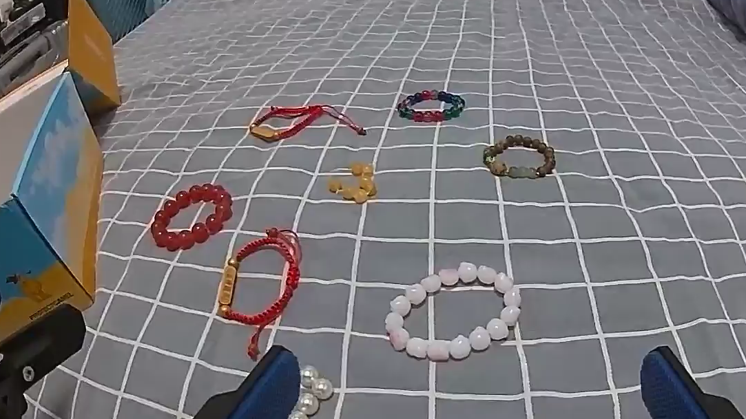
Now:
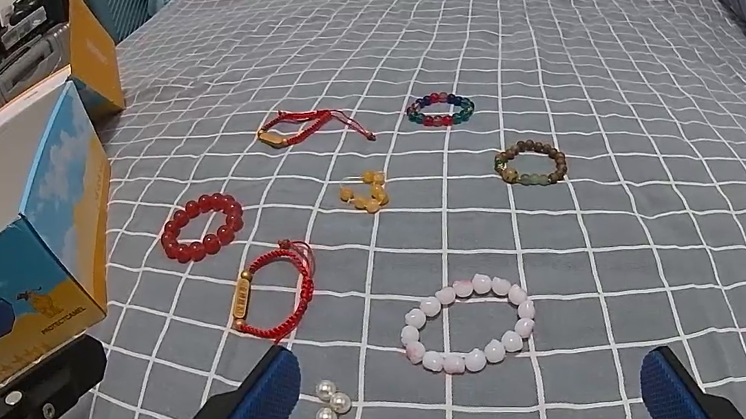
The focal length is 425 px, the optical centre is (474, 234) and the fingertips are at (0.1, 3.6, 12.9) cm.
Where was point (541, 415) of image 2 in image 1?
[527, 403]
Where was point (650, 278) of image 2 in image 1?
[639, 269]
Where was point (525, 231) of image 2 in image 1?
[512, 222]
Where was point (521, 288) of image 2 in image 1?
[508, 277]
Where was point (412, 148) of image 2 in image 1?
[401, 143]
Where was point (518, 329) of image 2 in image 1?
[503, 317]
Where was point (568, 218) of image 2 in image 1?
[556, 210]
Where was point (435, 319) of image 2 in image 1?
[420, 307]
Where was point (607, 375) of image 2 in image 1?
[594, 365]
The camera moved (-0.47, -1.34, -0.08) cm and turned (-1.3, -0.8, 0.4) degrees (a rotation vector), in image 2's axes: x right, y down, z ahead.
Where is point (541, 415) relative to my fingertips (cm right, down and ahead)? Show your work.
Match in image 1: (527, 403)
Lens distortion: too large to triangulate
Depth ≈ 20.9 cm
Right of the camera ≈ 3.6 cm
Down from the camera ≈ 9.7 cm
Offset = (right, down, depth) - fingertips = (3.6, 9.7, 20.9) - (0.1, 3.6, 12.9) = (3.5, 6.1, 8.0) cm
Between the fingers? no
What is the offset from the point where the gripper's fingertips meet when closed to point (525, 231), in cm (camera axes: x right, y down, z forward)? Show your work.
Match in image 1: (512, 222)
Lens distortion: small
Without the rotation = (512, 222) rotated by (1.3, 0.8, -0.4) degrees = (518, 212)
Parallax in y = 212 - 231 = -19 px
Pixels from centre = 212 - 234 = -22 px
Depth = (focal length · move down - pixels from centre · move ahead) / parallax = (425 · (-1.34) - (-22) · (-0.08)) / (-19) = (-569.5 - 1.76) / (-19) = -571.26 / (-19) = 30.1 cm
Right of the camera = (x - centre x) · depth / focal length = (525 - 474) · 30.1 / 425 = 3.6 cm
Down from the camera = (y - centre y) · depth / focal length = (231 - 234) · 30.1 / 425 = -0.2 cm
Offset = (right, down, depth) - fingertips = (3.6, -0.2, 30.1) - (0.1, 3.6, 12.9) = (3.5, -3.8, 17.2) cm
Between the fingers? no
